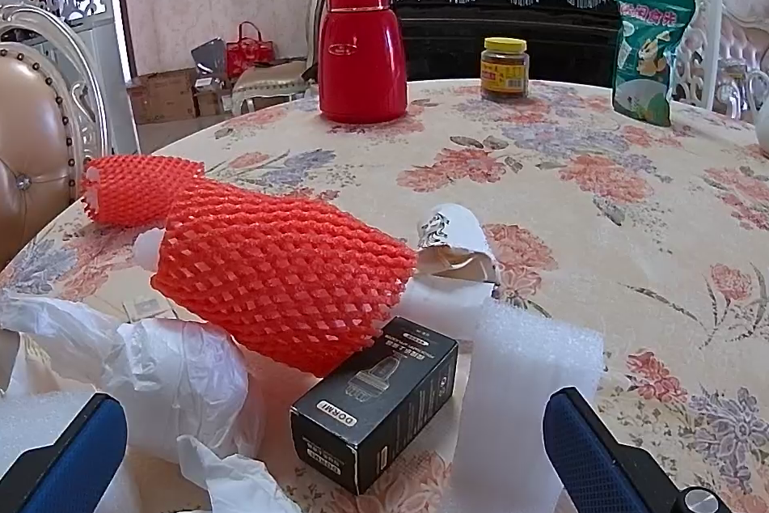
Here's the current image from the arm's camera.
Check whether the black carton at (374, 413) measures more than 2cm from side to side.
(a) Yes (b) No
a
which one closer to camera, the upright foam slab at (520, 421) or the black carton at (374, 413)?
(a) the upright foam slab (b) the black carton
a
